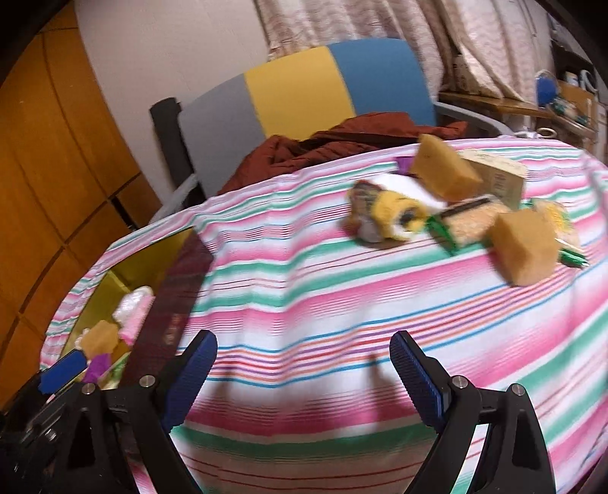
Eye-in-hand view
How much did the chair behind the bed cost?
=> The photo doesn't show what the chair cost, so I can't tell.
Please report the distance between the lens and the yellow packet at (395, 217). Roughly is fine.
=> About 18 centimeters.
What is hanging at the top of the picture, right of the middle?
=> A curtain
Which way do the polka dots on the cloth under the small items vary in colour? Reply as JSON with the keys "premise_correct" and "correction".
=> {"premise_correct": false, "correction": "The cloth has stripes, not polka dots."}
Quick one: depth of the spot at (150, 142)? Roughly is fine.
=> About 106 centimeters.
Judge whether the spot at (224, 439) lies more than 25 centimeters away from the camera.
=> No.
